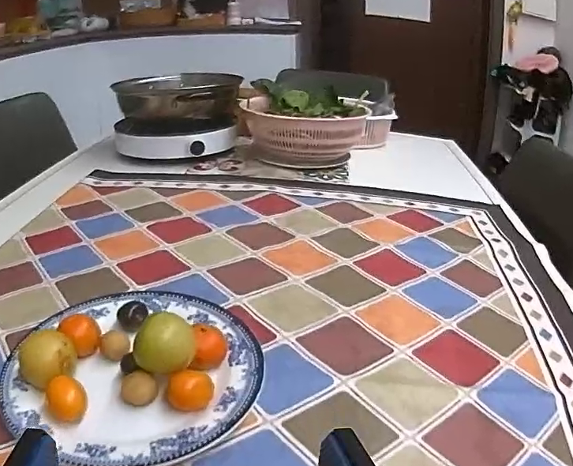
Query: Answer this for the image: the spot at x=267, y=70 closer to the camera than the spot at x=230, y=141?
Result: No
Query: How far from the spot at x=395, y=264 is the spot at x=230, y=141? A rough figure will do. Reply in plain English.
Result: About 19 in.
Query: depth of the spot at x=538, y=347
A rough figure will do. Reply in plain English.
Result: Estimated at 18 in.
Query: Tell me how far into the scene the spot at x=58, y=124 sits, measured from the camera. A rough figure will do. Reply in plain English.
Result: It's about 43 in away.
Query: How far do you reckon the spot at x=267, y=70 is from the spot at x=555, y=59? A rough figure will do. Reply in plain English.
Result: They're about 53 in apart.
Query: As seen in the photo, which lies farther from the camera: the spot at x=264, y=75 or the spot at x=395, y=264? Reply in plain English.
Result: the spot at x=264, y=75
